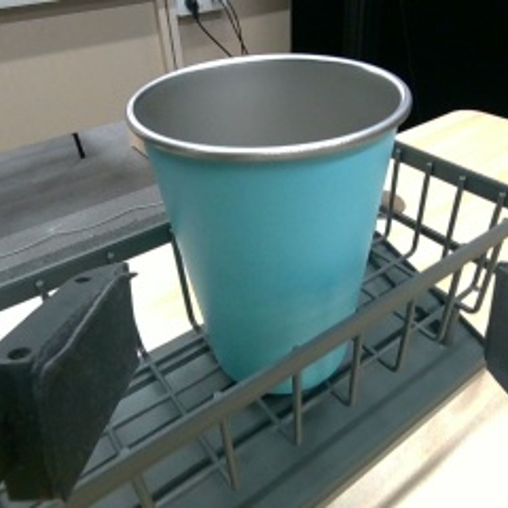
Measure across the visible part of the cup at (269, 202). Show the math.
Real span ≈ 7.0 cm
Edges: (176, 237), (391, 157)
Apparent span = sqrt((391 - 176)^2 + (237 - 157)^2) = 229 px
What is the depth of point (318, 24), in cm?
135.2
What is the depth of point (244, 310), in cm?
15.2
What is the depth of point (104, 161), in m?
2.094
